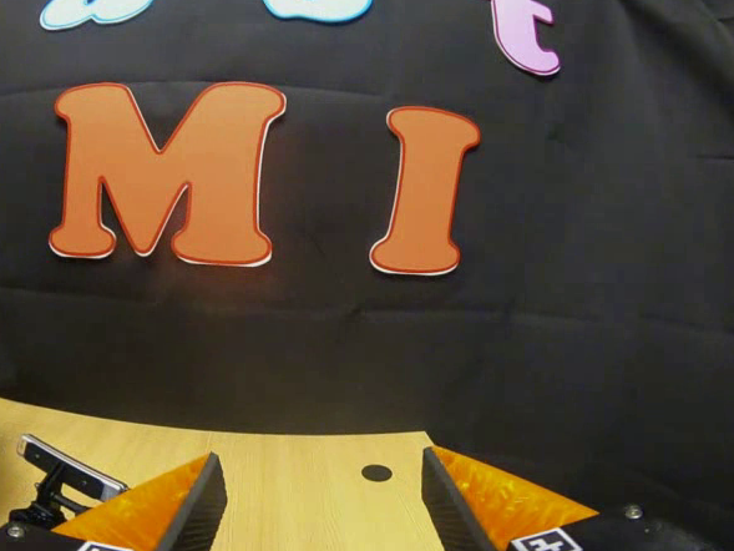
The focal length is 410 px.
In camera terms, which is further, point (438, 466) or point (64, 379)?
point (64, 379)

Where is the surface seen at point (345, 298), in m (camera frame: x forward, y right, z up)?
(0.620, -0.033, -0.041)

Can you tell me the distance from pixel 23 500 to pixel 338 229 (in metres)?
0.681

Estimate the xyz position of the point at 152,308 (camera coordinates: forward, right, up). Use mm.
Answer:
(553, -332, -58)

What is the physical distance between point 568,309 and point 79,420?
98.8 cm

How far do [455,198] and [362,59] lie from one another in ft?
0.954

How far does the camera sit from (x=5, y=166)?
428 millimetres

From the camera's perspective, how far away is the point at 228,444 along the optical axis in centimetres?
62.4

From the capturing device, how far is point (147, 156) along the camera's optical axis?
1.594 feet

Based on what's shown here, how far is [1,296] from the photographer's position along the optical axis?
0.476m

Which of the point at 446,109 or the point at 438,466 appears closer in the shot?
the point at 438,466

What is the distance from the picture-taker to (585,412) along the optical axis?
751mm

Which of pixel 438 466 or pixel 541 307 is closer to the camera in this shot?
pixel 438 466

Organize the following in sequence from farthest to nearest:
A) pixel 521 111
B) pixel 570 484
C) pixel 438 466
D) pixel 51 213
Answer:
pixel 570 484, pixel 521 111, pixel 51 213, pixel 438 466

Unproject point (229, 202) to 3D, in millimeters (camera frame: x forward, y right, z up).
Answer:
(534, -193, 120)

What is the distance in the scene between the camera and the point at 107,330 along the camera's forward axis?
544mm

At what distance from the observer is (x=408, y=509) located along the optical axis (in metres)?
0.513

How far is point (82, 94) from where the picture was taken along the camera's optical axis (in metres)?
0.435

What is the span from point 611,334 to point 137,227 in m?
0.906

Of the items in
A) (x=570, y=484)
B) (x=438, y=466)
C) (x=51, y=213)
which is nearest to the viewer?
(x=438, y=466)

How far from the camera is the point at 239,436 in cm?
65.7

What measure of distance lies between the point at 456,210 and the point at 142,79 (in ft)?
1.791

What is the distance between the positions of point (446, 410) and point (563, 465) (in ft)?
1.326
